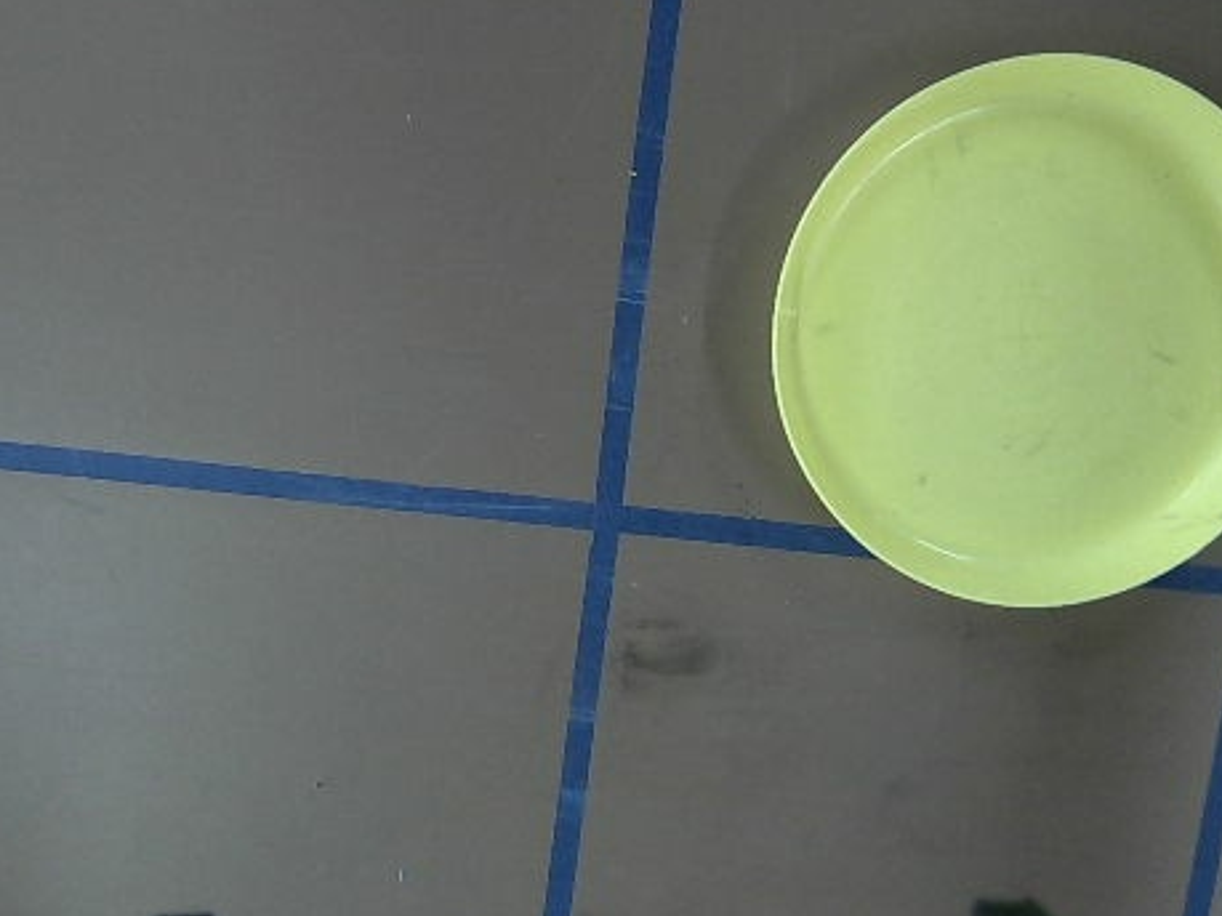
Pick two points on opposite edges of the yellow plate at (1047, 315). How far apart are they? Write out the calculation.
Physical span: about 18.5 cm
Edge pixels: (1043, 57), (1043, 603)
Span in pixels = 603 - 57 = 546 px
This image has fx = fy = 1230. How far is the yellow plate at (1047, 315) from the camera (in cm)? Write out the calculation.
Depth = focal length * physical span / span in pixels = 1230 * 18.5 / 546 = 41.7 cm
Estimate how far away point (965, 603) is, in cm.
44.3
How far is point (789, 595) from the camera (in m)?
0.442
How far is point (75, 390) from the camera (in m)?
0.432
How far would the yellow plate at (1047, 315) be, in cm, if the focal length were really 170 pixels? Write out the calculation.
Depth = focal length * physical span / span in pixels = 170 * 18.5 / 546 = 5.8 cm
